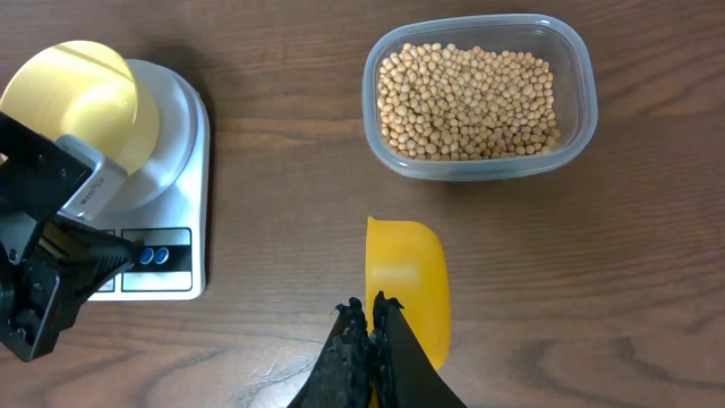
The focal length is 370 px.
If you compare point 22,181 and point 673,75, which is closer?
point 22,181

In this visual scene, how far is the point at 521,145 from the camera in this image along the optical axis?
0.919ft

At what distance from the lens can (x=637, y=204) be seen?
0.305 meters

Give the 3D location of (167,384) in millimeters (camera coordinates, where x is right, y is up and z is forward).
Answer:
(-167, -160, 318)

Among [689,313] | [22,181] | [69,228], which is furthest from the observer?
[689,313]

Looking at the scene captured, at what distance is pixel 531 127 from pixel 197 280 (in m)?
0.303

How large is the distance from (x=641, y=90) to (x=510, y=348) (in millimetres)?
254

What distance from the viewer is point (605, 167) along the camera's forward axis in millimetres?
313

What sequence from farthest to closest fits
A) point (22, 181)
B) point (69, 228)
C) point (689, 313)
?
1. point (689, 313)
2. point (69, 228)
3. point (22, 181)

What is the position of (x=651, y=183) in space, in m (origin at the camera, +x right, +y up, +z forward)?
(0.247, 0.016, 0.307)

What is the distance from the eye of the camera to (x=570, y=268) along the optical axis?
30.1cm

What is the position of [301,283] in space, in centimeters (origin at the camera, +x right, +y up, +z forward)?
(-5.0, -7.1, 32.1)

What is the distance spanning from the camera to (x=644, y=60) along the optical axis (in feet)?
1.075

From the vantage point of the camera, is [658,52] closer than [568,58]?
No

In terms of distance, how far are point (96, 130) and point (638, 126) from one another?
0.473 meters

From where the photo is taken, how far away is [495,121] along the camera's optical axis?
285 mm

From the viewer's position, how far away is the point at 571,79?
0.870ft

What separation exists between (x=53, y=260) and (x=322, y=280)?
0.185 metres

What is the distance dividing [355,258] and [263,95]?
0.181 metres

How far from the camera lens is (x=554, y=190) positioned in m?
0.314

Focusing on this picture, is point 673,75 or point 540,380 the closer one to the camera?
point 540,380

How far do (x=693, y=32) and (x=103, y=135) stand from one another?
1.751ft

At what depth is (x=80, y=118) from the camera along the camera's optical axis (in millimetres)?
319
